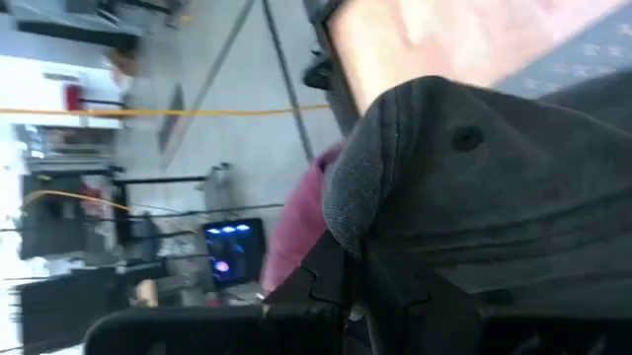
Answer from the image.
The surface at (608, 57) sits 0.6 feet from the camera.
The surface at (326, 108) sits 6.4 feet from the camera.
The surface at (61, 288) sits 7.6 feet from the camera.
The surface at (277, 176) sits 8.0 feet from the camera.
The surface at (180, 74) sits 13.3 feet from the camera.
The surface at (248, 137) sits 9.1 feet from the camera.
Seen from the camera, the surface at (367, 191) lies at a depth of 0.3 feet.
